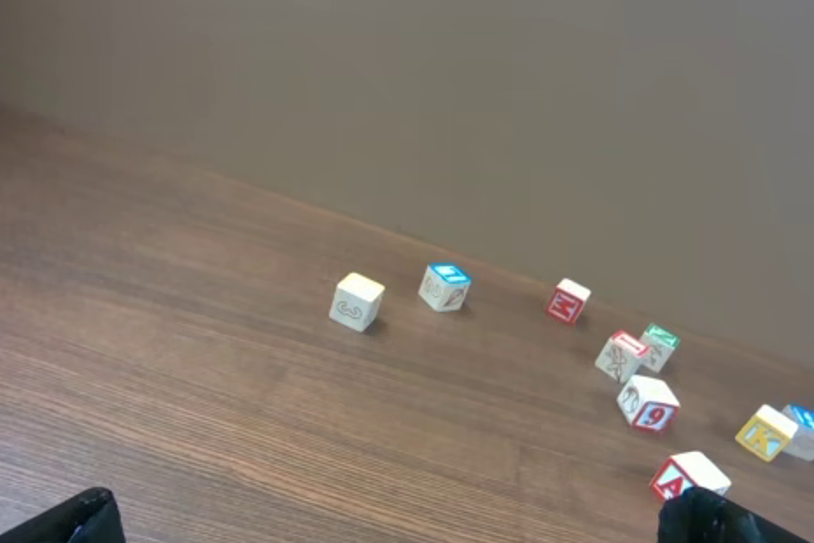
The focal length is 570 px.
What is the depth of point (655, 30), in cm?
49.9
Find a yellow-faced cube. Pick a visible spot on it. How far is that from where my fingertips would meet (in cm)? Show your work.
Where the fingertips would meet: at (397, 518), depth ~ 9.5 cm
Yellow-faced cube: at (764, 437), depth ~ 45.3 cm
Forward = object depth - fingertip depth = 45.3 - 9.5 = 35.8 cm
Right of the fingertips ~ 29.1 cm
Down from the fingertips ~ 6.3 cm
Straight-line distance = sqrt(forward**2 + right**2 + down**2) = sqrt(35.8**2 + 29.1**2 + 6.3**2) = 46.6 cm
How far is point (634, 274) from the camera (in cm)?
61.4
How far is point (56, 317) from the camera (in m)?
0.353
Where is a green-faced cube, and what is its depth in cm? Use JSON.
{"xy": [664, 342], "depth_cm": 51.8}
